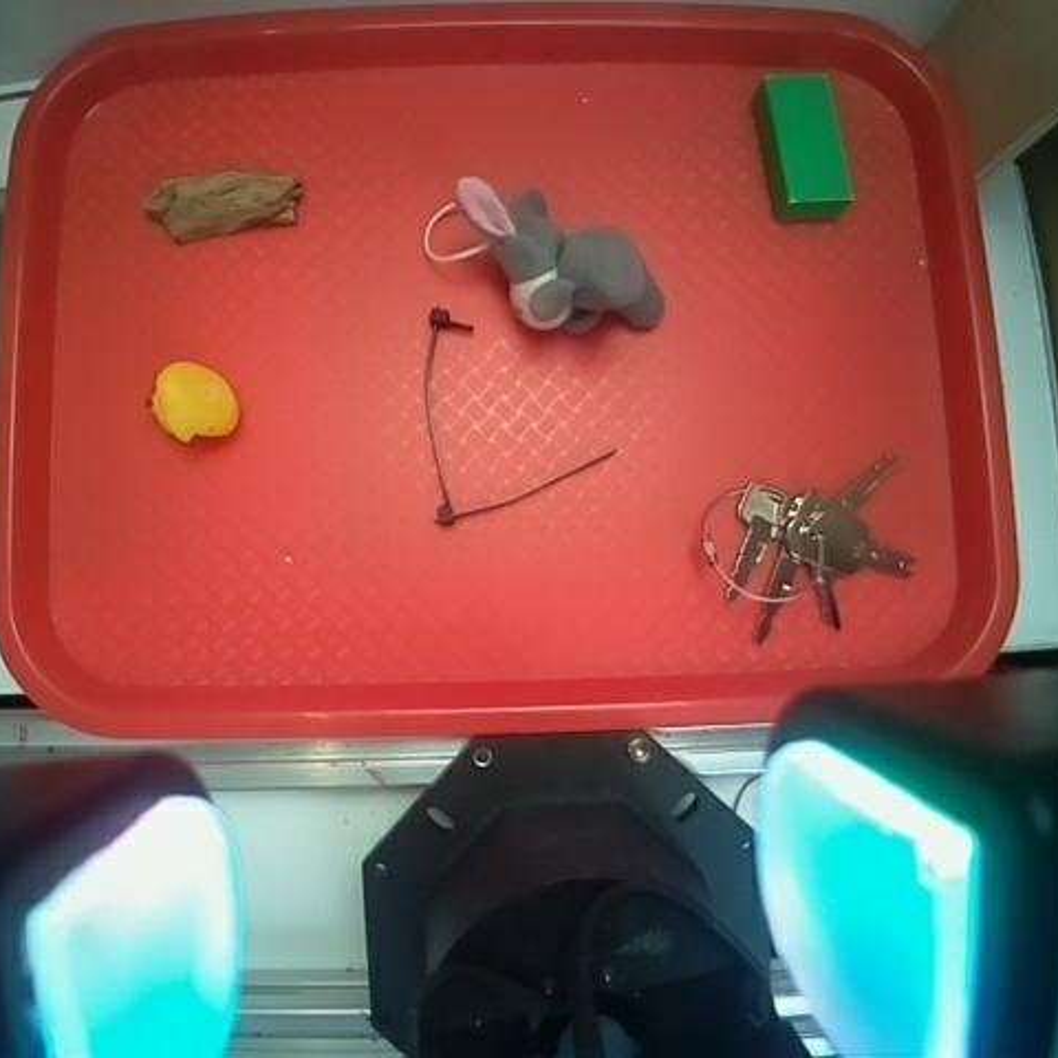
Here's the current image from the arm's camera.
Query: Drag the green block at pixel (796, 120) horizontally toward the nearest side edge of the frame. Which of its sides is at the back, left or right?
Result: left
Query: If you cut the picture in two and binned the half without the part of the red tray at pixel (263, 583), which half, right or left, did you bin?
Result: right
Query: Copying the photo's arrangement of the gray animal and the green block at pixel (796, 120) onto a shelf, which side would the gray animal occupy, right or left?
Result: left
